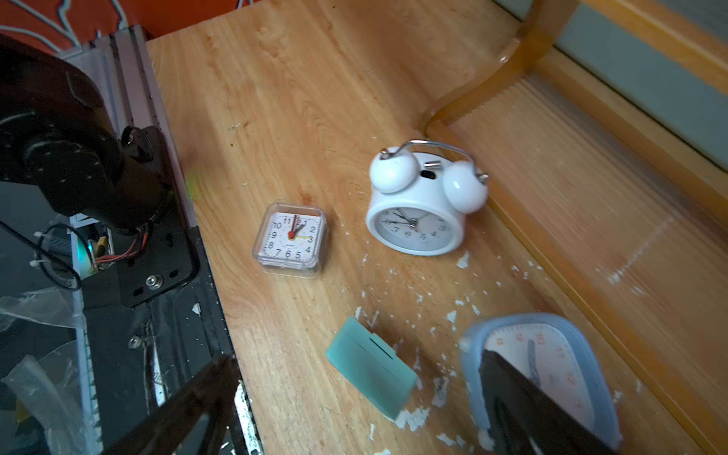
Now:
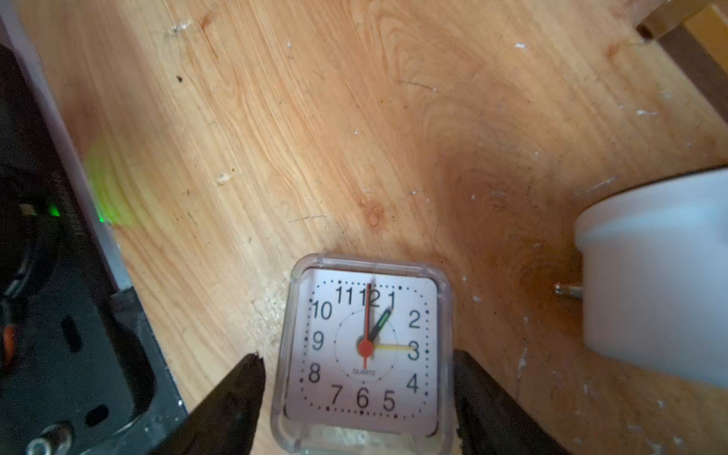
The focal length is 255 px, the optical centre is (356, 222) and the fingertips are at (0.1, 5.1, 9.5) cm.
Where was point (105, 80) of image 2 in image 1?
[200, 145]
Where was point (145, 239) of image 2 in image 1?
[206, 206]
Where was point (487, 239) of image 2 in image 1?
[354, 209]
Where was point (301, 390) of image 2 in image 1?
[264, 250]
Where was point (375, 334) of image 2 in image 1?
[296, 232]
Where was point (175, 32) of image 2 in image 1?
[232, 128]
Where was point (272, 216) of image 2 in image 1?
[263, 198]
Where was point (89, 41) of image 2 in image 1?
[195, 130]
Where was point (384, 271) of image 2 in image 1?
[303, 213]
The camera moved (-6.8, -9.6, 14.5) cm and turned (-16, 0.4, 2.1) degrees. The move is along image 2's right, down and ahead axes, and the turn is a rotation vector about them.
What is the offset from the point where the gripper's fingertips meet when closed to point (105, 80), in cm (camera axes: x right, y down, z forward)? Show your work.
Match in image 1: (200, 145)
Lens distortion: small, but non-square pixels can throw off triangulation
Estimated depth ≈ 13.6 cm
Right of the camera ≈ -13.4 cm
Down from the camera ≈ -7.0 cm
Offset = (right, down, depth) − fingertips = (-13.4, -7.0, 13.6) − (0.1, 5.1, 9.5) = (-13.5, -12.1, 4.1) cm
Between the fingers? no
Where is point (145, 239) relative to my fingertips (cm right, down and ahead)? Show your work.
Match in image 1: (206, 206)
Lens distortion: small
Corrected for the turn = (206, 206) rotated by (16, -0.4, -2.1) degrees = (193, 137)
Parallax in y = 137 − 239 = -102 px
Pixels from centre = 137 − 222 = -85 px
Depth = (focal length × move down − pixels from centre × move ahead) / parallax = (255 × (-9.6) − (-85) × 14.5) / (-102) = (-2448 − (-1232.5)) / (-102) = -1215.5 / (-102) = 11.9 cm
Right of the camera = (x − centre x) × depth / focal length = (145 − 356) × 11.9 / 255 = -9.8 cm
Down from the camera = (y − centre y) × depth / focal length = (239 − 222) × 11.9 / 255 = 0.8 cm
Offset = (right, down, depth) − fingertips = (-9.8, 0.8, 11.9) − (0.1, 5.1, 9.5) = (-9.9, -4.3, 2.4) cm
Between the fingers? no
